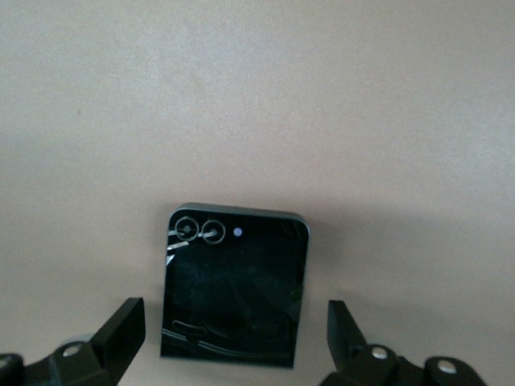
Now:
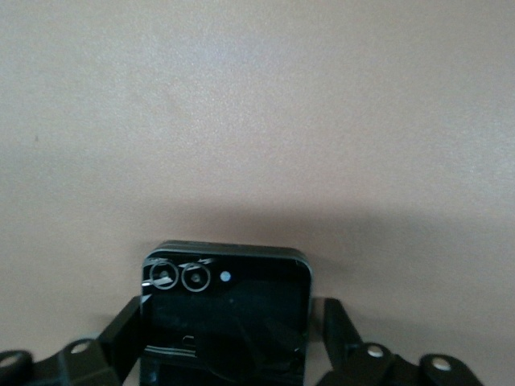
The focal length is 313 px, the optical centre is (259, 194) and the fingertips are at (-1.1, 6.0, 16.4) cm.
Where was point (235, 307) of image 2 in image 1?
[247, 258]
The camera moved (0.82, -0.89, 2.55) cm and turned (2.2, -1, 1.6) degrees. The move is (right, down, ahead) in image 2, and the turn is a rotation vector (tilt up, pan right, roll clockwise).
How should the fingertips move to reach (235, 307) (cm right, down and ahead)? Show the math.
In image 1: (247, 258)
Lens distortion: small
Without the rotation = (247, 258) rotated by (-2.2, 1, -1.6) degrees = (254, 271)
Shift in y = 271 - 307 = -36 px
Pixels from centre = 271 - 194 = 77 px
Depth = (focal length * move down - pixels from centre * move ahead) / shift = (313 * (-0.89) - 77 * 2.55) / (-36) = (-278.57 - 196.35) / (-36) = -474.92 / (-36) = 13.2 cm
Right of the camera = (x - centre x) * depth / focal length = (235 - 259) * 13.2 / 313 = -1.0 cm
Down from the camera = (y - centre y) * depth / focal length = (307 - 194) * 13.2 / 313 = 4.8 cm
Offset = (right, down, depth) - fingertips = (-1.0, 4.8, 13.2) - (-1.1, 6.0, 16.4) = (0.1, -1.2, -3.2) cm
Would the fingertips close on that exact spot? maybe
